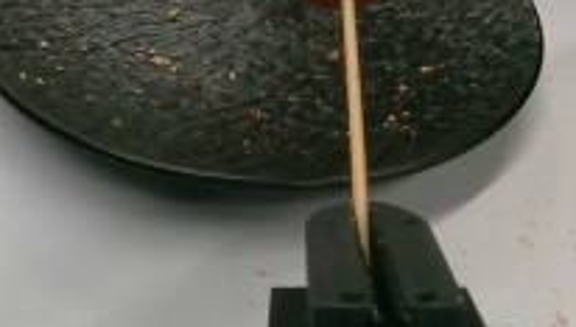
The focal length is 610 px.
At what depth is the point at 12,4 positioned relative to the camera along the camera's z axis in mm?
215

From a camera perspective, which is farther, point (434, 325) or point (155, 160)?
point (155, 160)

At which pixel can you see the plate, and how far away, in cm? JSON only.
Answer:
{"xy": [130, 40], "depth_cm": 22.2}

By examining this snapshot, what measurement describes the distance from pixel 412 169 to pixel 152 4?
127 millimetres

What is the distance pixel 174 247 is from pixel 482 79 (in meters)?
0.119

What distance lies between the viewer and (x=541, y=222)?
0.630ft

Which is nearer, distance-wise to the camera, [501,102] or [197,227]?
[197,227]

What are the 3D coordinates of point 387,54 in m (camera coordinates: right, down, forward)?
(0.037, -0.040, 0.232)

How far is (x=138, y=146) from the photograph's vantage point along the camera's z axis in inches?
6.69

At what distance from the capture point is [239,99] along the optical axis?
0.673 ft

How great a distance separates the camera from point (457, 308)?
7.2 cm

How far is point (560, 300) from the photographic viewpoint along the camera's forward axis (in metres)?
0.171

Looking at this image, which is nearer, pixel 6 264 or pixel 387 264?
pixel 387 264

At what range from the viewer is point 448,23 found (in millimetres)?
245

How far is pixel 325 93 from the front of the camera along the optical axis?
0.212m

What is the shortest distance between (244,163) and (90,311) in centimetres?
5.7

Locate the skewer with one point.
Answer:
(356, 138)

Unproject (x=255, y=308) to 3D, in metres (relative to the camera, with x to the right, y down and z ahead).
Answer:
(-0.009, 0.039, 0.160)

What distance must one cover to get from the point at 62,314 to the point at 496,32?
18.2 centimetres
